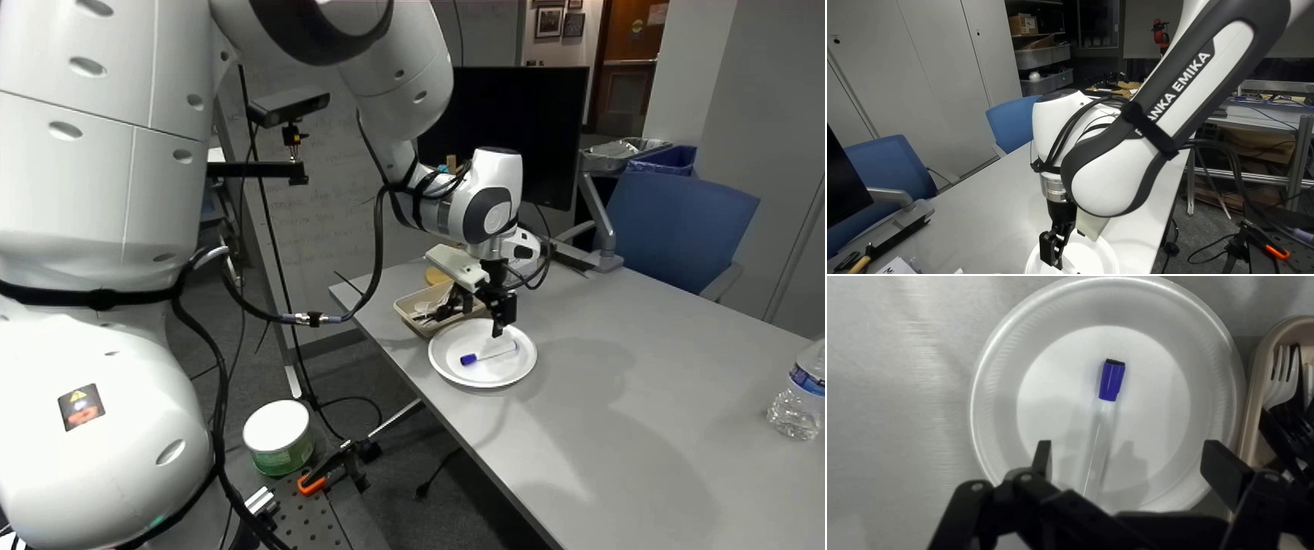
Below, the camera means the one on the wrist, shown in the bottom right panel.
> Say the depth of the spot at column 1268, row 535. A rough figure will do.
3 inches
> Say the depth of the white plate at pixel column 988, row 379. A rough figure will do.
9 inches
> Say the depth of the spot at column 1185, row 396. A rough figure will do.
10 inches
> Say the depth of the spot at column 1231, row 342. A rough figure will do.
8 inches
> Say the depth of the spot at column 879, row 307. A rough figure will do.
8 inches
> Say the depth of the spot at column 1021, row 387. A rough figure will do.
9 inches
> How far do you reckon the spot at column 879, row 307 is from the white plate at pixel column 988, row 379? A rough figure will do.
4 inches
